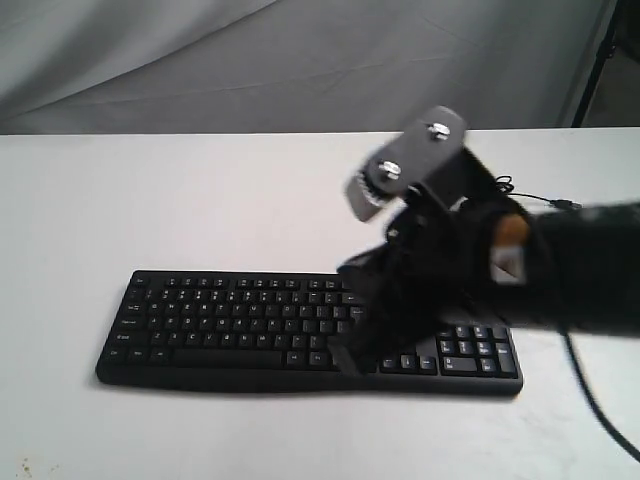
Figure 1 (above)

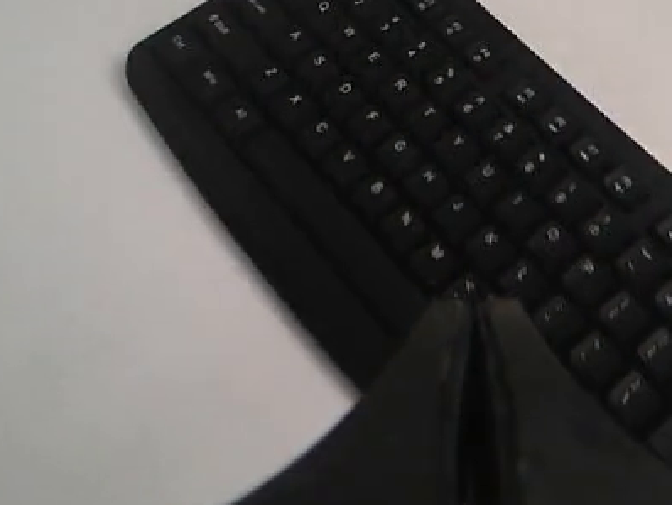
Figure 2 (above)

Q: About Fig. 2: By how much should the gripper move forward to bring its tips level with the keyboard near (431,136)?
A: approximately 22.6 cm
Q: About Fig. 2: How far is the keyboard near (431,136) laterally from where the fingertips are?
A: 1.1 cm to the left
